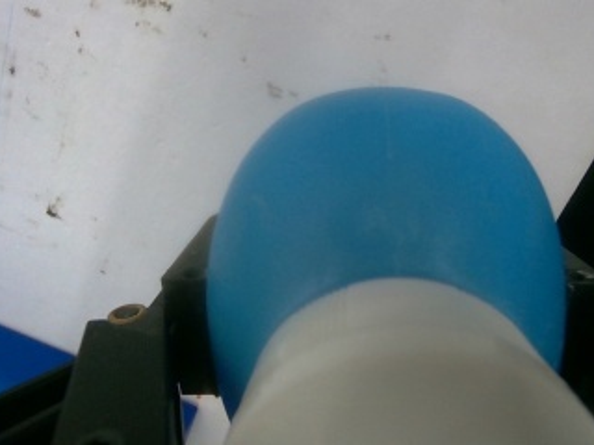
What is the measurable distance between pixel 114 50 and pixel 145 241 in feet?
0.333

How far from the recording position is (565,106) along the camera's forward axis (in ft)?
0.620

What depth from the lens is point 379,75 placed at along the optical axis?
0.196 meters

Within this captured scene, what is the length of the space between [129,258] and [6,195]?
76 mm

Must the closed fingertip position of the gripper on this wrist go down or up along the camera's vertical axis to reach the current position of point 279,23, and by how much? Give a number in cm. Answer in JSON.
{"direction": "up", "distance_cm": 10.4}

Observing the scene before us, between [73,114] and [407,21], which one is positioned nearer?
[407,21]

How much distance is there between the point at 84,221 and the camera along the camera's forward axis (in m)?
0.236

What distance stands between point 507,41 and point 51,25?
0.740 feet

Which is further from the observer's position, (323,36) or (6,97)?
(6,97)

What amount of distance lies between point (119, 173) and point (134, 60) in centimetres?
6.0

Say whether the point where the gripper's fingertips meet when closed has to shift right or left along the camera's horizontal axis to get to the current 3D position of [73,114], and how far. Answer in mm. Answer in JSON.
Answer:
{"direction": "left", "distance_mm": 135}

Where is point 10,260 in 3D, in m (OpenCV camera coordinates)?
(-0.169, 0.023, 0.249)

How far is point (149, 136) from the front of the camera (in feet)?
0.717

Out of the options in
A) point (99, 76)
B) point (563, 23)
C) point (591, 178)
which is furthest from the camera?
point (591, 178)

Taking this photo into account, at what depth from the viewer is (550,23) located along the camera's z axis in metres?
0.181

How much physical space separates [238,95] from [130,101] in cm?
5.7

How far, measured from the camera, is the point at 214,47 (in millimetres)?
203

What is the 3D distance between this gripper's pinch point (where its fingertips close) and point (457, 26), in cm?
13.8

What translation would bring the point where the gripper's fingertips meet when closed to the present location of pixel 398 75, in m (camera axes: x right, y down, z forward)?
(0.032, -0.080, 0.083)

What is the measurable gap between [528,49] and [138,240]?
227mm

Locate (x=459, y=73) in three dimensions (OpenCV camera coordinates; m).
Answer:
(0.080, -0.073, 0.191)

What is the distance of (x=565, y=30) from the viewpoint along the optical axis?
18.1 cm

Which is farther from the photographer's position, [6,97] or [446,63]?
[6,97]

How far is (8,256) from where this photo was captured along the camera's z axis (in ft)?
0.815

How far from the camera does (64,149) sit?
0.226 m

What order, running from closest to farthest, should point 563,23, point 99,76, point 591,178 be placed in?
point 563,23
point 99,76
point 591,178

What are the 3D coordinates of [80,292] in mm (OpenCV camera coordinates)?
(-128, 42, 249)
